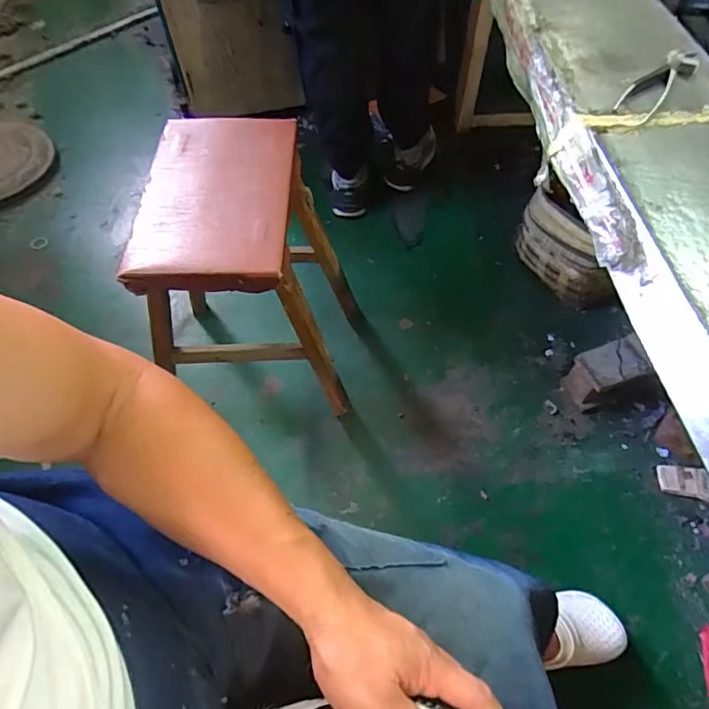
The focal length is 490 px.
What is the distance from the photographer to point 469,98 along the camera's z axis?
1498mm

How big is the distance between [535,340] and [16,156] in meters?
1.507

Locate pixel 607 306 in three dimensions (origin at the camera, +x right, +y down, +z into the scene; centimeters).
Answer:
(67.1, -12.8, 125.6)

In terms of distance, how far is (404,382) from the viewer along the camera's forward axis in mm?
1169

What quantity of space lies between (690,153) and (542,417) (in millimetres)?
688

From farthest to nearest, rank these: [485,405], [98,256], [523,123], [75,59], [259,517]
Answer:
[75,59], [523,123], [98,256], [485,405], [259,517]

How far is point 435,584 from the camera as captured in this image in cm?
46.6

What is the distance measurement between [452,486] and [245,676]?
0.702 meters

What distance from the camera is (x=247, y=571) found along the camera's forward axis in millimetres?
351

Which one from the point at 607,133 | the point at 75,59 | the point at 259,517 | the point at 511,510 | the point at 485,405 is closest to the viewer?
the point at 259,517

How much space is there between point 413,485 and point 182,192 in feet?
2.321

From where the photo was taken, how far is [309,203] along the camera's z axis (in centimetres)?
93.7

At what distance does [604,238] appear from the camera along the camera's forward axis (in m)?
0.500

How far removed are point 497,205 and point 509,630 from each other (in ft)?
3.978

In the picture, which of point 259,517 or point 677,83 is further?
point 677,83

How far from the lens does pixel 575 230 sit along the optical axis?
1.150 m

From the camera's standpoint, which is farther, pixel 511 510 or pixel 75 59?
pixel 75 59

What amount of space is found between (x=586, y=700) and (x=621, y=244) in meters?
0.853

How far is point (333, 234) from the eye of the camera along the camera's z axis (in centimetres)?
143.0

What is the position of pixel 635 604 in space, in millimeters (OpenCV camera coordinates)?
(537, 475, 919)

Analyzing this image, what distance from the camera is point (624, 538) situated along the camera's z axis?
977mm

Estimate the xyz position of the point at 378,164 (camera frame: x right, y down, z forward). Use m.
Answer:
(0.075, -0.555, 1.421)

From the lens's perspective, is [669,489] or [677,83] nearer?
[677,83]
